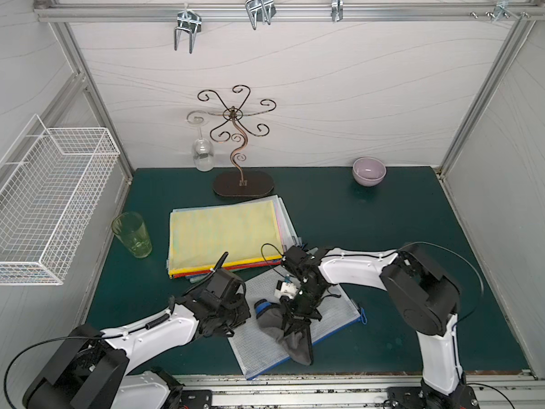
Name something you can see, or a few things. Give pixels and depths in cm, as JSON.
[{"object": "aluminium base rail", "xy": [507, 404], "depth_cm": 68.9}, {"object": "bronze scroll stand", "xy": [229, 185], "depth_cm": 118.0}, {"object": "purple bowl", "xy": [368, 171], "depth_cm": 120.2}]
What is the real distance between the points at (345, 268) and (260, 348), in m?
0.356
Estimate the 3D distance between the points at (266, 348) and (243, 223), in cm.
39.9
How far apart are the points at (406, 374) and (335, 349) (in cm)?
17.6
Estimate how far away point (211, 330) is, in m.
0.671
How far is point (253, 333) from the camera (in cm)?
86.5
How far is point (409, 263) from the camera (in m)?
0.585
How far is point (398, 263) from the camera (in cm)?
57.0
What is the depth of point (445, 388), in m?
0.630
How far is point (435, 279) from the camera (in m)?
0.546
